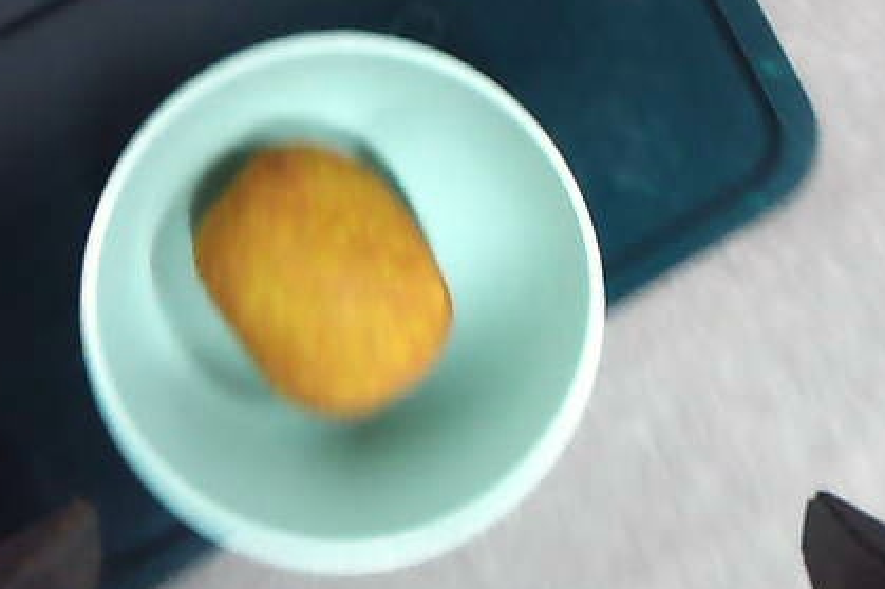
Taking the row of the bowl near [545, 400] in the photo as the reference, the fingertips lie below it.
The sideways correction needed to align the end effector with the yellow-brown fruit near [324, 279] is 3.4 cm to the left.
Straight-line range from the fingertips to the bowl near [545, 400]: 12.0 cm.
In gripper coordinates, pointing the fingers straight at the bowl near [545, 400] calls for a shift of 2.2 cm to the right and 3.9 cm down.
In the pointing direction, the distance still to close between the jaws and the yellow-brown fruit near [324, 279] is 11.8 cm.
